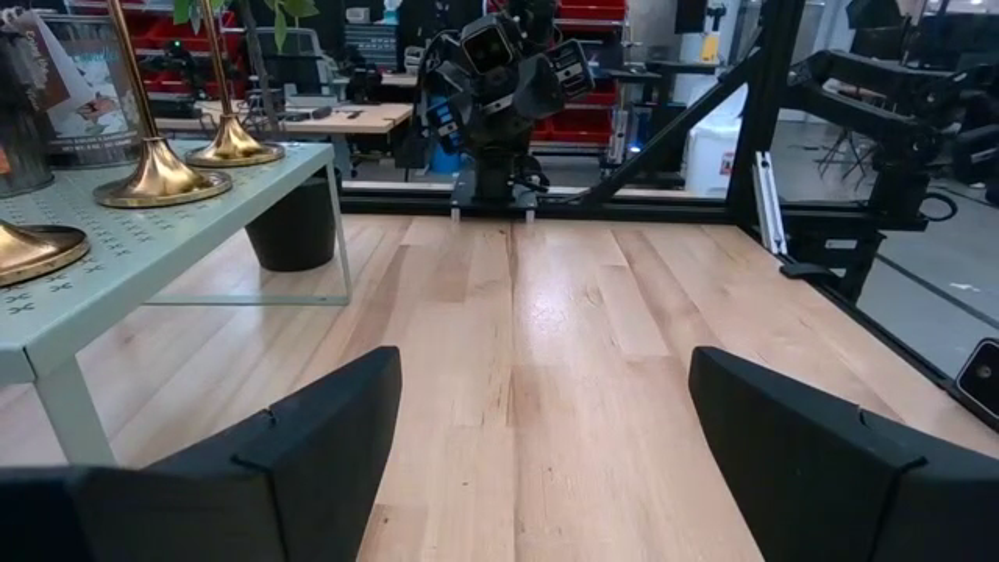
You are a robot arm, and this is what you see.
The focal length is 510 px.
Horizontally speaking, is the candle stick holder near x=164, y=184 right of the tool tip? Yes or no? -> no
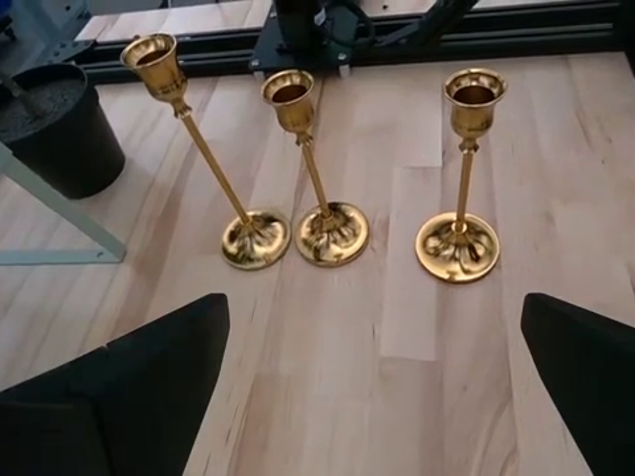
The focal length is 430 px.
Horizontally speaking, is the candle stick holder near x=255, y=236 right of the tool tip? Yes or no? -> no
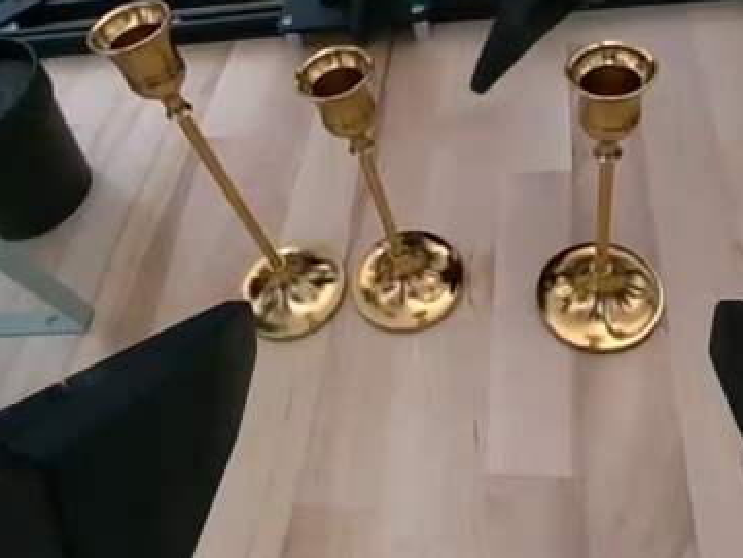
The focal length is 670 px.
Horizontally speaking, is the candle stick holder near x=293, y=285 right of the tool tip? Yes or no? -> no
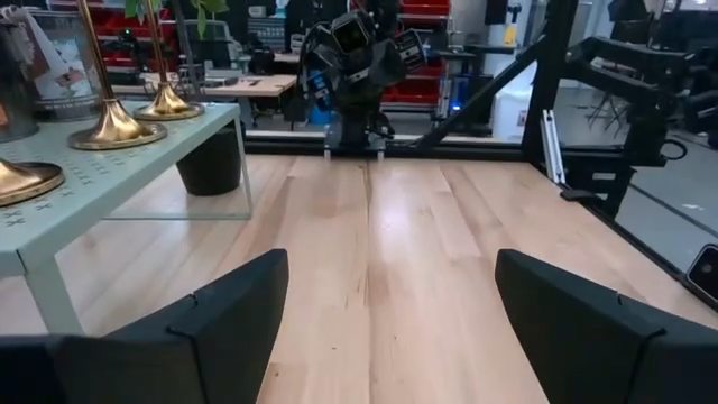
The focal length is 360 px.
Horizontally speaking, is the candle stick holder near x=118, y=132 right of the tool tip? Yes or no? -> no
